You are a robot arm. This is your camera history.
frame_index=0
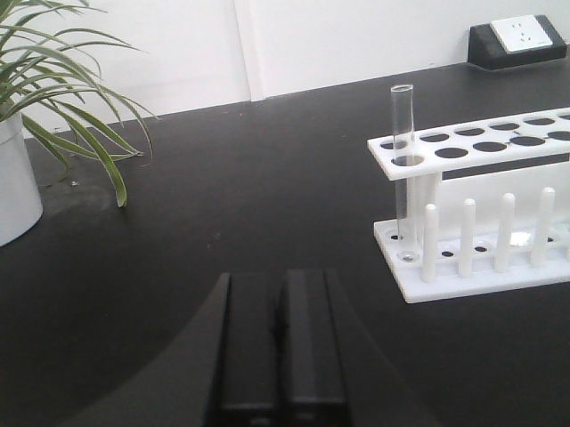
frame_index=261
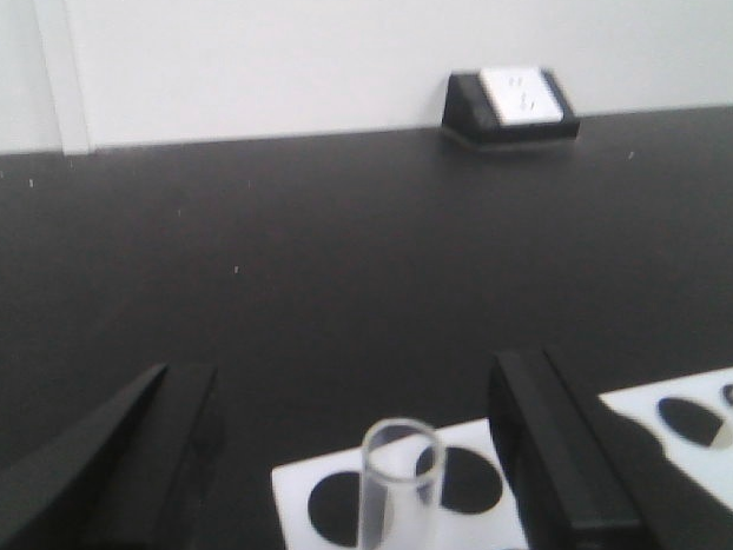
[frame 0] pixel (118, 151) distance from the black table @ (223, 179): 0.229 meters
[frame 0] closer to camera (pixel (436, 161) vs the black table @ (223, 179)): pixel (436, 161)
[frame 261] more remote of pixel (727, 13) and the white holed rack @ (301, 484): pixel (727, 13)
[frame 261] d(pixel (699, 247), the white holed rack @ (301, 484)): 0.464 meters
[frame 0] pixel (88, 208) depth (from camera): 0.547 meters
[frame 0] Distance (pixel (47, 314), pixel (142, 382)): 0.362 meters
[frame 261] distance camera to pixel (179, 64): 0.593 meters
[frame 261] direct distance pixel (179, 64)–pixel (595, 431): 0.604 meters
